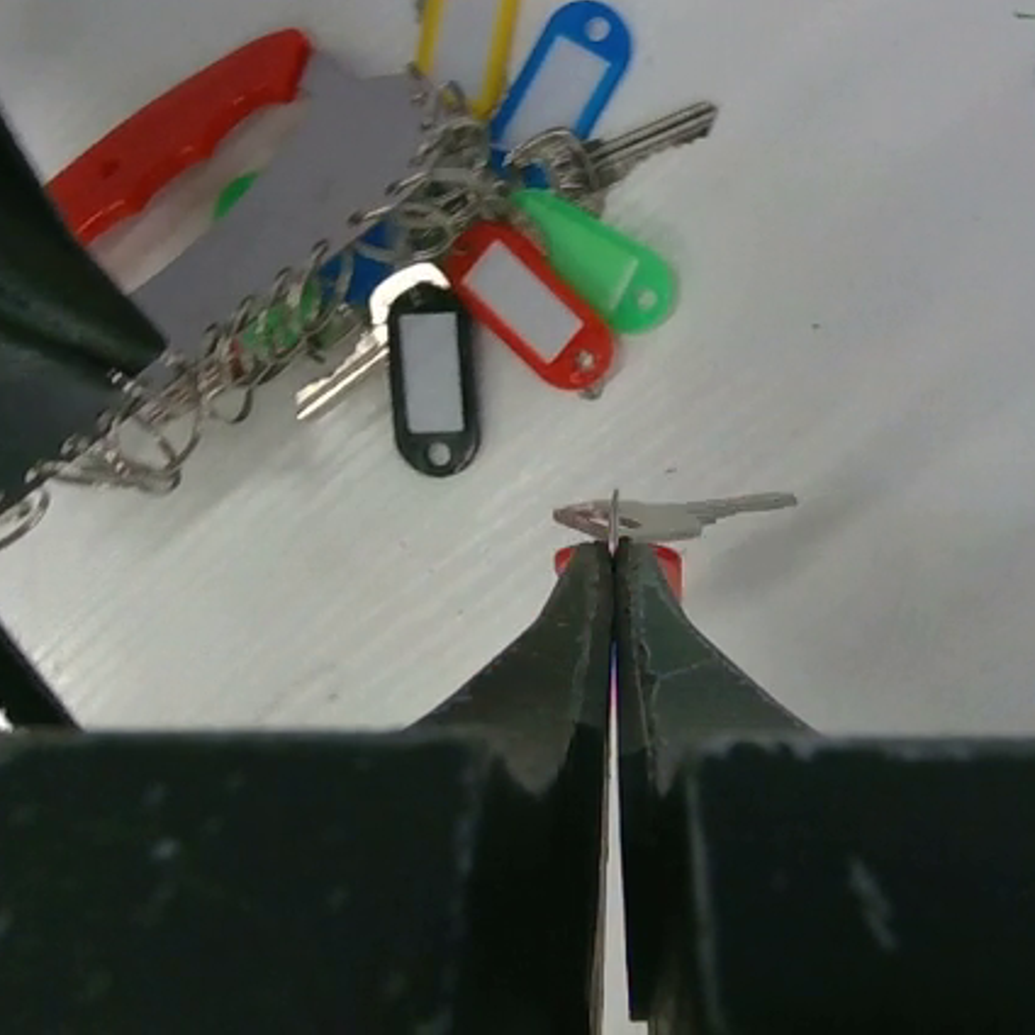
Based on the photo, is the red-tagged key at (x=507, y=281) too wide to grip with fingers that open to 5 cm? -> no
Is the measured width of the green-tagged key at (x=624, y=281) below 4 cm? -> yes
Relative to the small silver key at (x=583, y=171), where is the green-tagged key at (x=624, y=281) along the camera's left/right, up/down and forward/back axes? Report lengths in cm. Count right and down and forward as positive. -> (1.0, 2.7, -0.2)
